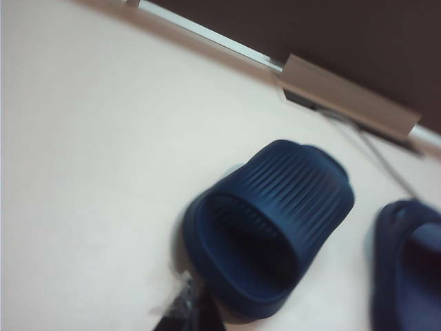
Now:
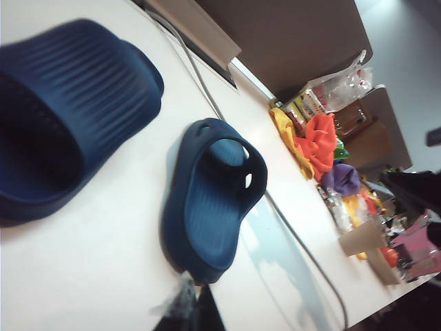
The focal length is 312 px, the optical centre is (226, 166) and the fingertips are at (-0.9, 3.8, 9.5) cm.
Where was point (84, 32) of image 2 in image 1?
[282, 151]
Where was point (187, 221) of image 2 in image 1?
[401, 319]
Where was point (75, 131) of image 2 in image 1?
[289, 236]
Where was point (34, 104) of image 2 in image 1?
[258, 217]
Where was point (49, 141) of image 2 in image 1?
[269, 246]
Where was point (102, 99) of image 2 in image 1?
[305, 204]
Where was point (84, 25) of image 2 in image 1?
[282, 146]
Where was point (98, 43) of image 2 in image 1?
[294, 157]
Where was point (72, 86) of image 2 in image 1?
[281, 198]
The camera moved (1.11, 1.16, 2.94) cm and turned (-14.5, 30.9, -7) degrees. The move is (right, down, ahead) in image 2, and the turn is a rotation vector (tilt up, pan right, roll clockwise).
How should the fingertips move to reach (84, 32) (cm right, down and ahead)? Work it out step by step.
Same point in image 1: (282, 151)
Lens distortion: small
With the camera's turn undone = (282, 151) rotated by (14.5, -30.9, 7) degrees = (113, 61)
Disparity in x = 113 - 84 = 29 px
Pixels from centre = 113 - 226 = -113 px
Depth = (focal length * move right - pixels from centre * move ahead) / disparity = (312 * 1.11 - (-113) * 2.94) / 29 = (346.32 - (-332.22)) / 29 = 678.54 / 29 = 23.4 cm
Right of the camera ≈ -10.6 cm
Down from the camera ≈ -9.9 cm
Offset = (right, down, depth) - fingertips = (-10.6, -9.9, 23.4) - (-0.9, 3.8, 9.5) = (-9.7, -13.7, 13.9) cm
Between the fingers? no
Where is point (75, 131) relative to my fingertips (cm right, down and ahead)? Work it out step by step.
Same point in image 1: (289, 236)
Lens distortion: small
With the camera's turn undone = (289, 236) rotated by (14.5, -30.9, 7) degrees = (111, 152)
Disparity in x = 111 - 75 = 36 px
Pixels from centre = 111 - 226 = -115 px
Depth = (focal length * move right - pixels from centre * move ahead) / disparity = (312 * 1.11 - (-115) * 2.94) / 36 = (346.32 - (-338.1)) / 36 = 684.42 / 36 = 19.0 cm
Right of the camera = (x - centre x) * depth / focal length = (75 - 226) * 19.0 / 312 = -9.2 cm
Down from the camera = (y - centre y) * depth / focal length = (131 - 166) * 19.0 / 312 = -2.1 cm
Offset = (right, down, depth) - fingertips = (-9.2, -2.1, 19.0) - (-0.9, 3.8, 9.5) = (-8.3, -5.9, 9.5) cm
Between the fingers? no
